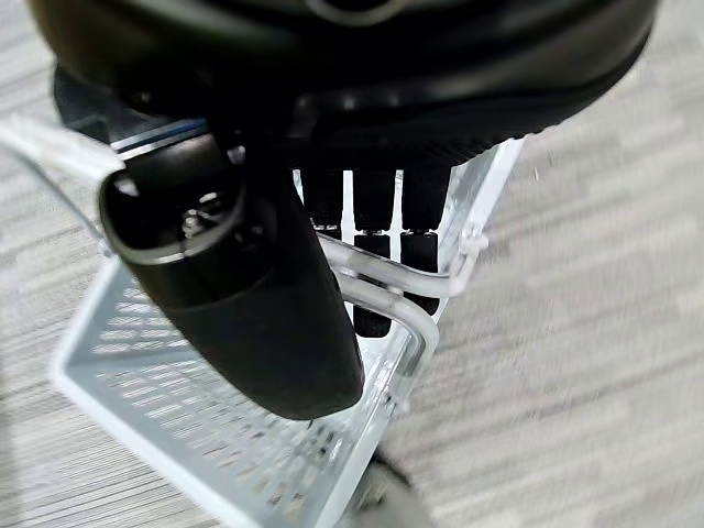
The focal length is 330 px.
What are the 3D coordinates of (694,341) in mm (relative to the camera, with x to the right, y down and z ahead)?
(568, 109, 543)

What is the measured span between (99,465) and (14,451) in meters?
0.193

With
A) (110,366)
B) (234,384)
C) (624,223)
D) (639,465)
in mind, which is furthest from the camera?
(624,223)

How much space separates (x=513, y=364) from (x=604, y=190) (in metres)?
0.364

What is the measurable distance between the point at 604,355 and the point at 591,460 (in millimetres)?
167

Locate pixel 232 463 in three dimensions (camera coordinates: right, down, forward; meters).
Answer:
(-0.088, 0.139, 0.246)

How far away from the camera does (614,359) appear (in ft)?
1.811

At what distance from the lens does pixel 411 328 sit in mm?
124

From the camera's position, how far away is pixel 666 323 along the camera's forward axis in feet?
1.816

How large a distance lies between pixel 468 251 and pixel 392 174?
0.095m

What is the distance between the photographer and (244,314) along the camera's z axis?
0.207 ft

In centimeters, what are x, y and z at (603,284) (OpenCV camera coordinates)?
(43.8, 1.5, 57.8)

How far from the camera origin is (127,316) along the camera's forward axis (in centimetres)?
28.8

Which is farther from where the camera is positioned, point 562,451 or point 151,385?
point 562,451

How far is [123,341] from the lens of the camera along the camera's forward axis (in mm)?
293

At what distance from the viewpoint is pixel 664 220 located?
588 millimetres

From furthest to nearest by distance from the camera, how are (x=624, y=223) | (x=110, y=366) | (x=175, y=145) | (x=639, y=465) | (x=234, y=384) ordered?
(x=624, y=223) → (x=639, y=465) → (x=110, y=366) → (x=234, y=384) → (x=175, y=145)

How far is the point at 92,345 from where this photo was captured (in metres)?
0.273

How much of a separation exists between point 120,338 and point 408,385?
26.0 cm

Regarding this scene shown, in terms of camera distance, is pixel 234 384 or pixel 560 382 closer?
pixel 234 384

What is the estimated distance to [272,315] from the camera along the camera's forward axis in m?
0.065

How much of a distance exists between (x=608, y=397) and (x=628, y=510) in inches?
6.66

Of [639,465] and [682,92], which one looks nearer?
[639,465]
